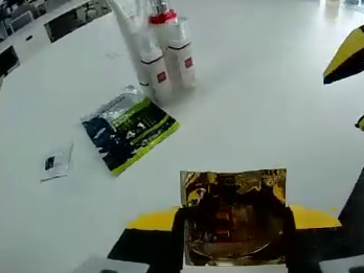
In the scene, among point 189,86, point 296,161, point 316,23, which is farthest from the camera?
point 316,23

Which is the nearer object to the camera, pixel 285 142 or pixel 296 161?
pixel 296 161

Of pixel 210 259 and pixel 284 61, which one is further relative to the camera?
pixel 284 61

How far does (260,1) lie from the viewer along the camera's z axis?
2.164 feet

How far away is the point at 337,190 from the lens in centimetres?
19.2

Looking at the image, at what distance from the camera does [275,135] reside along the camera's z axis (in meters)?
0.264

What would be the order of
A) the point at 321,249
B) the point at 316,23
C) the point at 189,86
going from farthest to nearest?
the point at 316,23 > the point at 189,86 > the point at 321,249

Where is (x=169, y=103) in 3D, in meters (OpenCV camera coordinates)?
(-0.020, -0.053, 0.353)

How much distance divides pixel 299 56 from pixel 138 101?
0.322 meters

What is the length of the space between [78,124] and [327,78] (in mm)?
384

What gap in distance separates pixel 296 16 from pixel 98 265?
710 mm

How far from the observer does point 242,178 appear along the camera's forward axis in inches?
4.41

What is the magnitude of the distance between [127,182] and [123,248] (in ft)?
0.655

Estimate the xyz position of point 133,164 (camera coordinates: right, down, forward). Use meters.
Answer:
(-0.065, 0.038, 0.287)

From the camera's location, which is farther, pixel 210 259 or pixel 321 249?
pixel 210 259

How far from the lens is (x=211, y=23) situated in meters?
0.561

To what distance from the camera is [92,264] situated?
0.065m

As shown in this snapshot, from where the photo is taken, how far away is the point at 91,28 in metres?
0.824

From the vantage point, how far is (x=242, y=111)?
30.6 cm

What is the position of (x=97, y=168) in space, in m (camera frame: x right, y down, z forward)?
(-0.121, 0.046, 0.297)

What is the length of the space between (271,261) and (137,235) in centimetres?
6.7

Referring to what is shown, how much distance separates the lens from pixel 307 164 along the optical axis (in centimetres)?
22.5

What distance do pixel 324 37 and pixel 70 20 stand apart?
3.148 m
